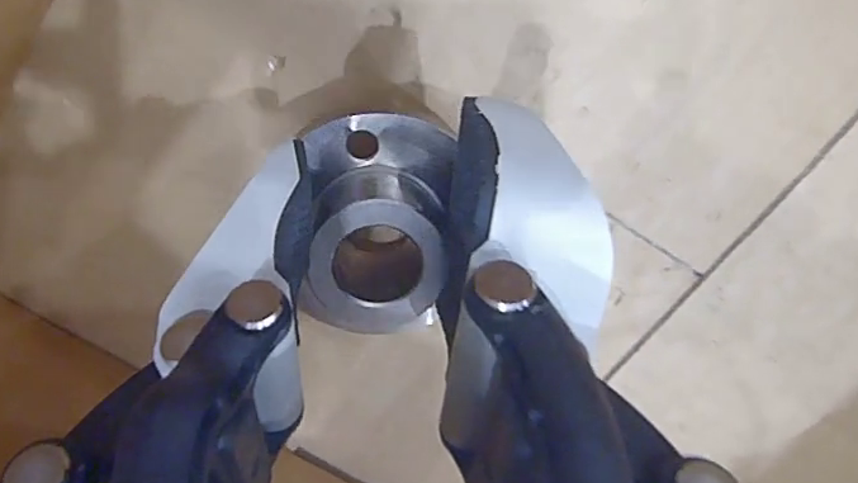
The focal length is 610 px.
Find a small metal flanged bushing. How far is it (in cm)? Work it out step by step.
Location: (374, 256)
Edges: (378, 114), (378, 332)
Span in pixels = 332 − 114 = 218 px
Actual span ≈ 4.8 cm
Distance from the camera = focal length × actual span / span in pixels = 610 × 4.8 / 218 = 13.4 cm
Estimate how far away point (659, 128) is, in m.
0.148
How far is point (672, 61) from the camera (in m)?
0.143
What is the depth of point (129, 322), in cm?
16.8
